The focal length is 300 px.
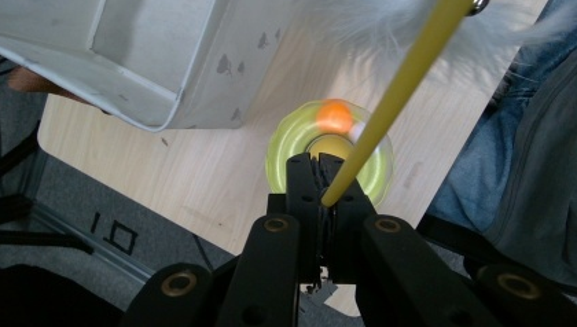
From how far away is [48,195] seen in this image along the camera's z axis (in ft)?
4.207

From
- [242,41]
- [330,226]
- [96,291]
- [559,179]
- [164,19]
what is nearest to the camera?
[330,226]

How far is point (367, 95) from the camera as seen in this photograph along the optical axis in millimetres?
392

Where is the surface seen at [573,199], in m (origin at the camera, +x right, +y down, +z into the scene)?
(0.340, 0.043, 0.353)

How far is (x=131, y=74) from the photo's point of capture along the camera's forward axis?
1.458 ft

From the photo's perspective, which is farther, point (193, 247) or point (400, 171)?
point (193, 247)

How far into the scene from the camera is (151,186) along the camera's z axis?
47.0 centimetres

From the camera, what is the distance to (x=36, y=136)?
4.048ft

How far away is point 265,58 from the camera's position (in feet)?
1.231

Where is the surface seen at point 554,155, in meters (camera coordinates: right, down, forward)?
(0.322, -0.009, 0.358)

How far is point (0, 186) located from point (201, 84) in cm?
155.6

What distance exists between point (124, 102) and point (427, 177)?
0.366 metres

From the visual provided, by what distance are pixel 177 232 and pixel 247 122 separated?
0.914 metres

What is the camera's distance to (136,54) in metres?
0.440

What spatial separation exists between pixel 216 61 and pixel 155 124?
0.253 ft

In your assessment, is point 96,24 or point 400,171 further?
point 96,24

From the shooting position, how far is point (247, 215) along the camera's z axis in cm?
44.5
